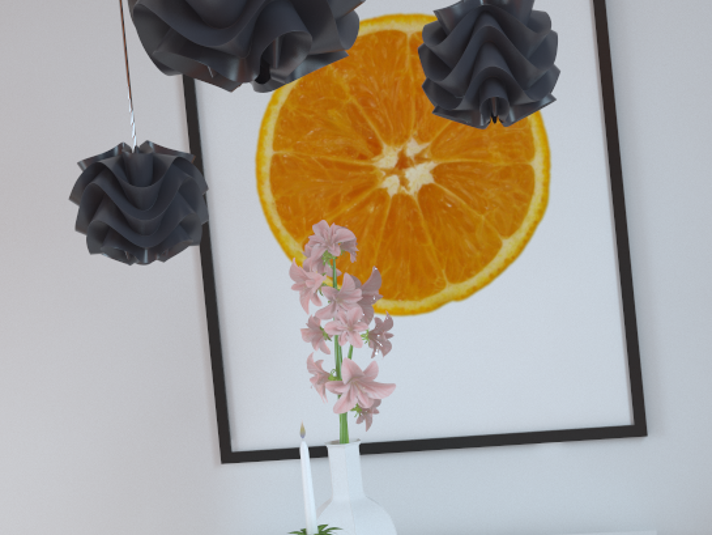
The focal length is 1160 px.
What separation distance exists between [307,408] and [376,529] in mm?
492

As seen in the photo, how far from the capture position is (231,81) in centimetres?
148

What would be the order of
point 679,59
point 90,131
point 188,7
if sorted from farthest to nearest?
point 90,131
point 679,59
point 188,7

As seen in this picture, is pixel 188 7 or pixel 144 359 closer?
pixel 188 7

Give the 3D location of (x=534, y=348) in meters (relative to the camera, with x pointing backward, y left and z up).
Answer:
(-2.05, -0.32, -0.14)

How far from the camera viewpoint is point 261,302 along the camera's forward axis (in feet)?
7.19

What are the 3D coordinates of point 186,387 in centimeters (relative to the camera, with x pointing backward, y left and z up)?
(-225, 33, -23)

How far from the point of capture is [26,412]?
235cm

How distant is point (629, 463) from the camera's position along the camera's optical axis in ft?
6.61

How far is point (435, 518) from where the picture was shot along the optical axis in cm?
211

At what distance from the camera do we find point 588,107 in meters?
2.02

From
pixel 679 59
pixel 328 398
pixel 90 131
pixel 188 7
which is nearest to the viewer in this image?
pixel 188 7

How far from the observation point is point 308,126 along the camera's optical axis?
2163 mm

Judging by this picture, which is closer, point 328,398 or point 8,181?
point 328,398

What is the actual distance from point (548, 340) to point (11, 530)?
45.3 inches

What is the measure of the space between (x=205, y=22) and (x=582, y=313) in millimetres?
927

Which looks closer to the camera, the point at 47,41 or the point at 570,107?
the point at 570,107

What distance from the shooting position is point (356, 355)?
7.03 ft

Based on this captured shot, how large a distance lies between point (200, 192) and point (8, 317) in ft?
3.28

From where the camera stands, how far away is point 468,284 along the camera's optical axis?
2082mm

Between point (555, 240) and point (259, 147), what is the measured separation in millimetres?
584

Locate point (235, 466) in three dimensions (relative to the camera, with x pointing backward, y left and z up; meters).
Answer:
(-2.22, 0.23, -0.38)

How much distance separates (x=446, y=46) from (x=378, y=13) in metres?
0.81
